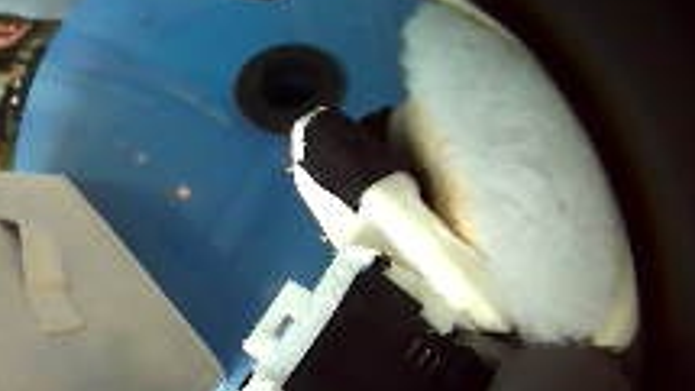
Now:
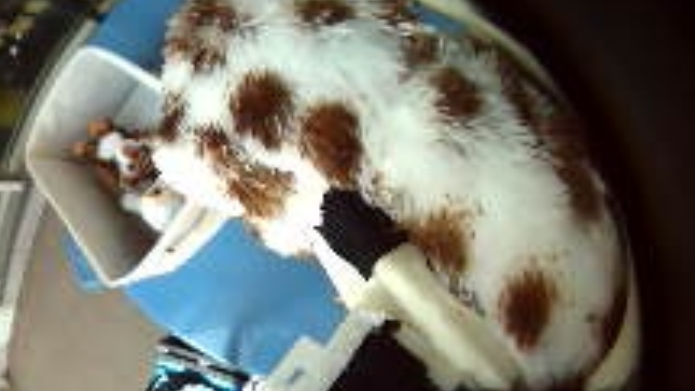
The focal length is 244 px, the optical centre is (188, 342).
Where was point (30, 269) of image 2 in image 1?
hidden
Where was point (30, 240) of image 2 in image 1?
hidden
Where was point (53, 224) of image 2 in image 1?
hidden
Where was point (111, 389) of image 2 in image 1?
out of view
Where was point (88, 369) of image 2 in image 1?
out of view
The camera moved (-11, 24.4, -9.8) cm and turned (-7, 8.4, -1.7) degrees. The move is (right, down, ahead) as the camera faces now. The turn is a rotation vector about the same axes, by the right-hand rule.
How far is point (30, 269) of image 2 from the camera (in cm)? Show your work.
Same point in image 1: hidden, so can't triangulate
Depth by eye: about 203.1 cm
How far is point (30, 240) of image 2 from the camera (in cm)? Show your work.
Same point in image 1: hidden, so can't triangulate
Depth by eye: about 179.9 cm
